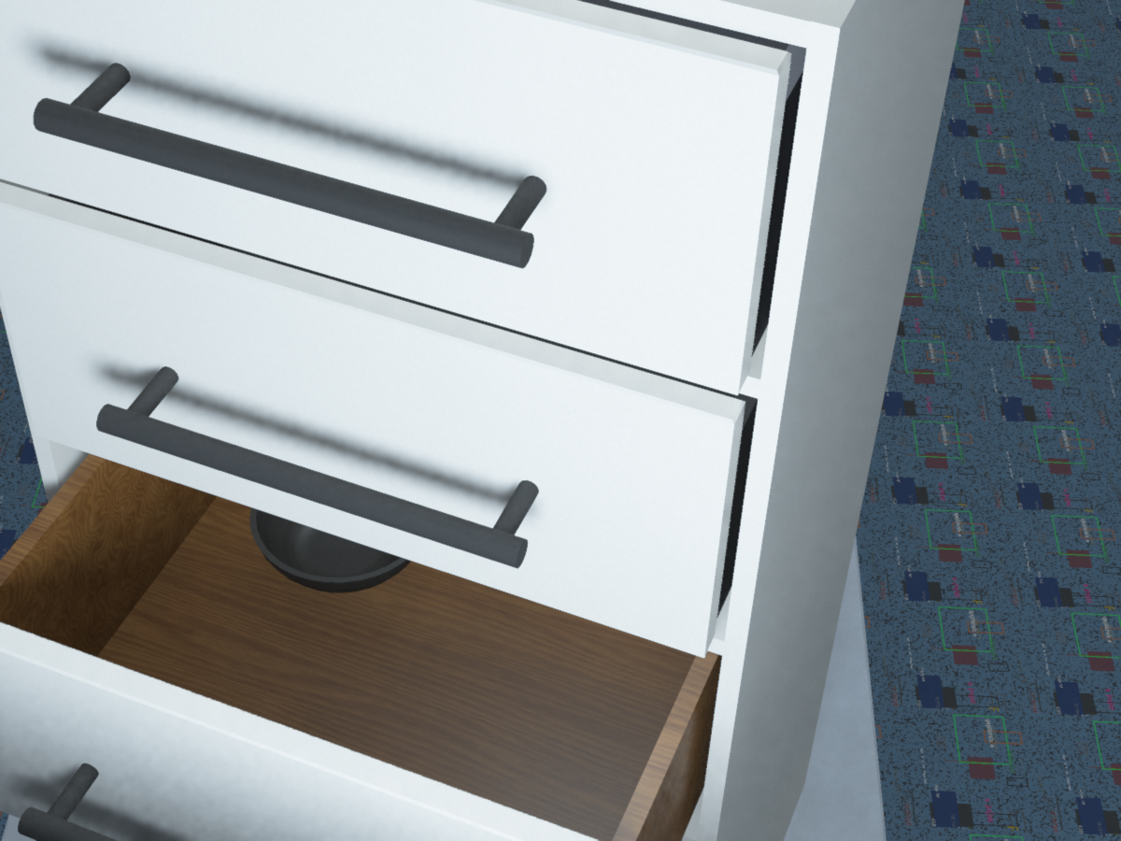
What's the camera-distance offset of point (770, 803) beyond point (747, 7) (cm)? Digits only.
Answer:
45.8
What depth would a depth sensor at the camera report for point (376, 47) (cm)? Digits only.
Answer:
56.7
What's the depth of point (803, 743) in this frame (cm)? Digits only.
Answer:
106.9
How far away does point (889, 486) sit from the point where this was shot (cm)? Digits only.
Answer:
254.8
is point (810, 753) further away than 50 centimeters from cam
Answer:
yes
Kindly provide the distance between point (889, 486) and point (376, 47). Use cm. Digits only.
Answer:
205.4
